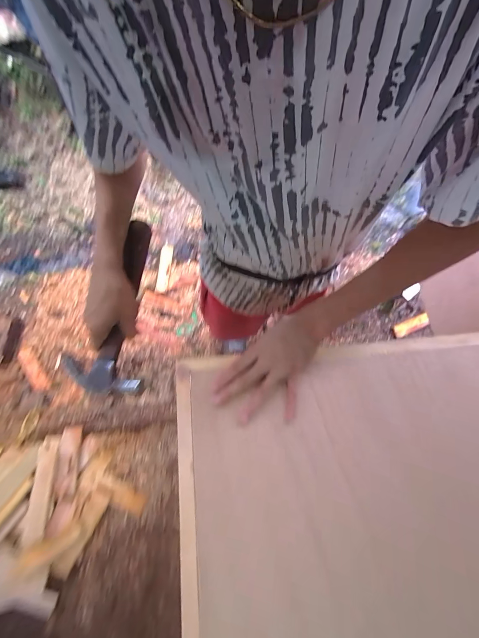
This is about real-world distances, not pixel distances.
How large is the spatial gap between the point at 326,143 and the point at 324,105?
42 millimetres

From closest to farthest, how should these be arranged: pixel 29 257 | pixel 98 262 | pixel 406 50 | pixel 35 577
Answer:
pixel 406 50
pixel 98 262
pixel 35 577
pixel 29 257

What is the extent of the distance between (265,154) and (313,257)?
227 mm

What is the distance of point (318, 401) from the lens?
394mm

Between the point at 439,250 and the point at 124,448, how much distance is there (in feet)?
4.12

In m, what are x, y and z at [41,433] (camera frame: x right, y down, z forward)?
(-0.805, 0.468, 1.068)

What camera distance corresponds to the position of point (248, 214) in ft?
1.22

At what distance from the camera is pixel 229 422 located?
375 mm

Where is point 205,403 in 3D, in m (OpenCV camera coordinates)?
(-0.050, 0.123, 0.381)

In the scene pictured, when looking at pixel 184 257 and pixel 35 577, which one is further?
pixel 184 257

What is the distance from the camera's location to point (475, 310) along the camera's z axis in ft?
3.32

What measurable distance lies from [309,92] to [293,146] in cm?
4.6

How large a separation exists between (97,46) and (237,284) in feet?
1.18

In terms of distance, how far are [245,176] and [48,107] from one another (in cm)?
247.7

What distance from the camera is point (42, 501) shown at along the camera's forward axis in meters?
0.99

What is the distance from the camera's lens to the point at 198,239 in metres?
1.61

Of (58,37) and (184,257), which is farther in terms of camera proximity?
(184,257)

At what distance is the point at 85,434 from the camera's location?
43.02 inches

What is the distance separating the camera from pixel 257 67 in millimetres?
195

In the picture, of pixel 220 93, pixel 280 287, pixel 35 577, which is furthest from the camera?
pixel 35 577

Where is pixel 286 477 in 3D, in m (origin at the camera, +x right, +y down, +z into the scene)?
(0.066, 0.220, 0.366)

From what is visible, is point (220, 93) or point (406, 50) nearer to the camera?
point (406, 50)

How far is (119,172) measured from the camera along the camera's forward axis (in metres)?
0.39
